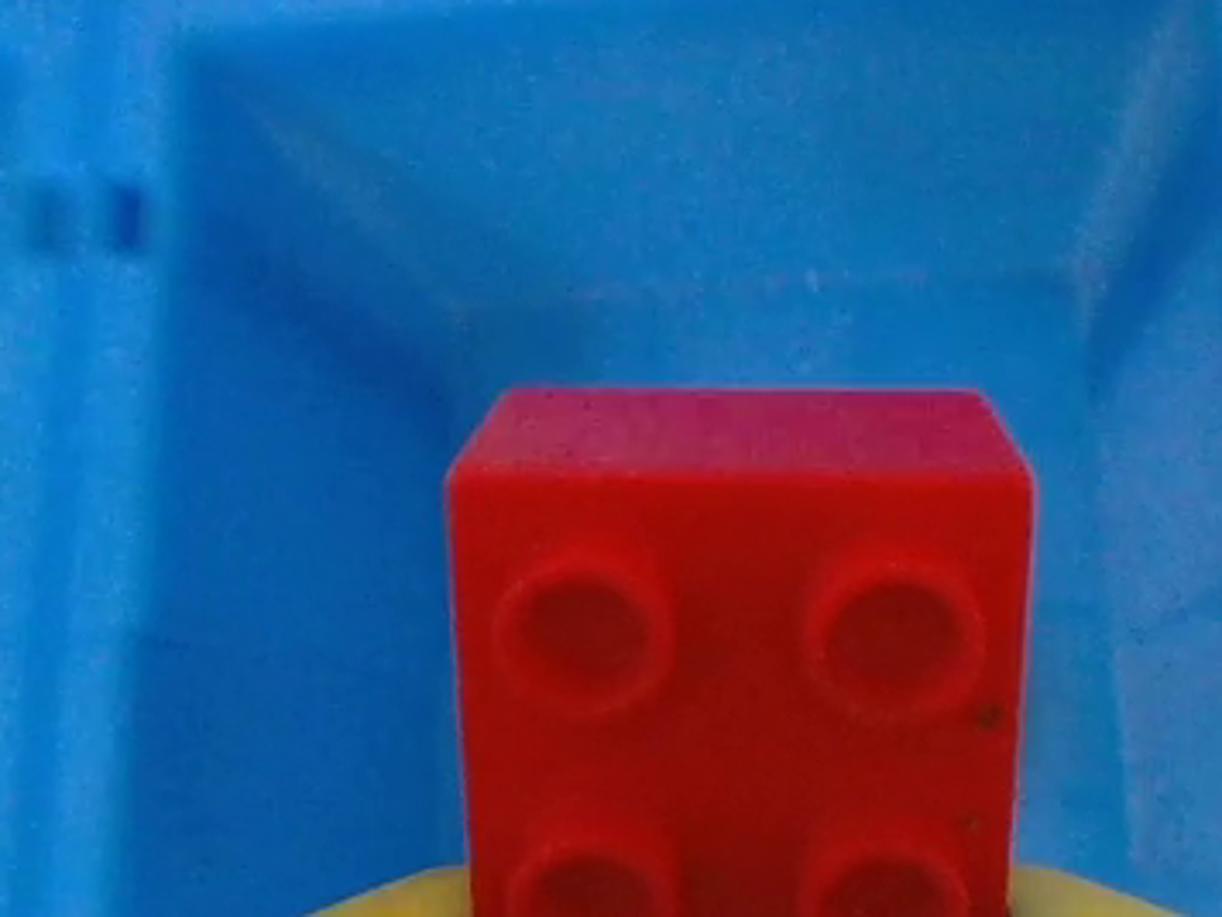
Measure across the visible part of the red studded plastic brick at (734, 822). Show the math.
Real span ≈ 2.9 cm
Edges: (471, 822), (1010, 822)
Apparent span = 1010 − 471 = 539 px
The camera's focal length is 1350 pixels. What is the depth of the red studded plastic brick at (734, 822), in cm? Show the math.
Depth = focal length × real span / apparent span = 1350 × 2.9 / 539 = 7.3 cm
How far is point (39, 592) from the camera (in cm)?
16.0
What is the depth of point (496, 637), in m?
0.068
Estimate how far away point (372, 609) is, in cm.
22.4
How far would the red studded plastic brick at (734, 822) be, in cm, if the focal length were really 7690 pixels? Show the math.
Depth = focal length × real span / apparent span = 7690 × 2.9 / 539 = 41.4 cm
